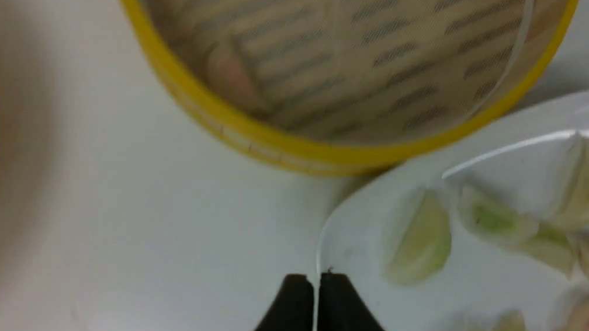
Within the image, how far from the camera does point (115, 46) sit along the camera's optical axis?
0.327 metres

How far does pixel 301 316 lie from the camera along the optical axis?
0.306 feet

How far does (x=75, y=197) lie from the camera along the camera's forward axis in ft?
1.035

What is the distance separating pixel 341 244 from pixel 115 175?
0.464 ft

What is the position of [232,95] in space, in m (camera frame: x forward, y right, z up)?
(0.294, -0.034, 0.039)

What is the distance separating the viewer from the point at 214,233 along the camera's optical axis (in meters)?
0.319

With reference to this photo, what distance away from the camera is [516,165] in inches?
13.08

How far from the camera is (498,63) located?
0.312 m

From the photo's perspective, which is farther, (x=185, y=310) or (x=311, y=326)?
(x=185, y=310)

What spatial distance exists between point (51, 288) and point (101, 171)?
73mm

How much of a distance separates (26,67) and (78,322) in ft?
0.505

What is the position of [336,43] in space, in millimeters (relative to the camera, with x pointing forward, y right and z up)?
(309, 25, 71)

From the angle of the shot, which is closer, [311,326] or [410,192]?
[311,326]

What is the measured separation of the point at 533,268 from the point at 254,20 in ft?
0.748

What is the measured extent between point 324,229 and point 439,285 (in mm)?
80

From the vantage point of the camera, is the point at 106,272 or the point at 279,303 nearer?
the point at 279,303

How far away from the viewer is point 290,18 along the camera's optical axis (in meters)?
0.308

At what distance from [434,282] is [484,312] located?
37 mm

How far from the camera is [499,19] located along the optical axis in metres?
0.318

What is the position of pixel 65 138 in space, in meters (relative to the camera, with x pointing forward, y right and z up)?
(0.319, -0.136, 0.016)

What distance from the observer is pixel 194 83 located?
0.828ft
